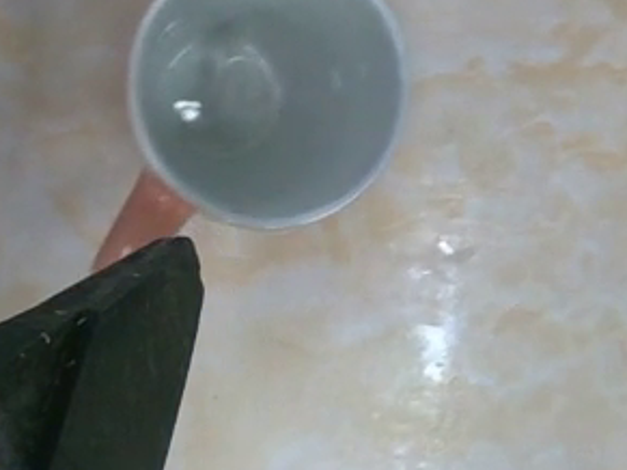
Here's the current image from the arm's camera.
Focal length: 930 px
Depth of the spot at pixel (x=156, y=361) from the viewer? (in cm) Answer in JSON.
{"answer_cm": 14}
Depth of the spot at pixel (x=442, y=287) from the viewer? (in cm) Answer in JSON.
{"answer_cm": 33}
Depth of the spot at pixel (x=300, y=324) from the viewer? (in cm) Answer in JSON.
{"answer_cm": 32}
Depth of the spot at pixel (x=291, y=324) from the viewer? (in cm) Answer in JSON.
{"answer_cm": 32}
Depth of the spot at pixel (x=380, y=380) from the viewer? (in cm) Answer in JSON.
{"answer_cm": 33}
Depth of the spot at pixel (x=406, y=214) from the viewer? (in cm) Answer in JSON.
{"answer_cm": 33}
